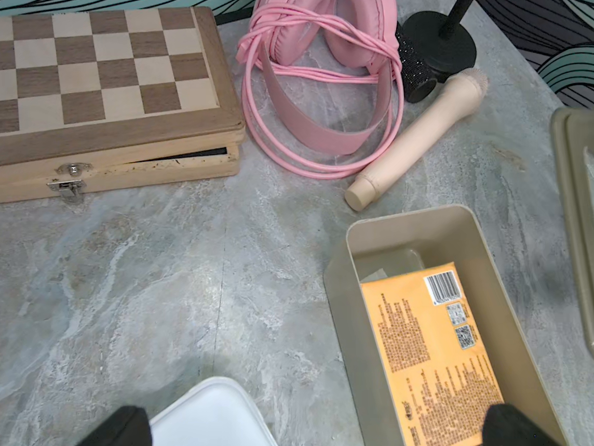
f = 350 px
- Measured only along the gripper's pointing direction, how far away from the fingertips is the wooden chess case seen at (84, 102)? (in millimetres) Just the number.
= 242
- What planar nudge makes the fingers point straight at the wooden chess case? (in millimetres)
= 193 left, 41 up
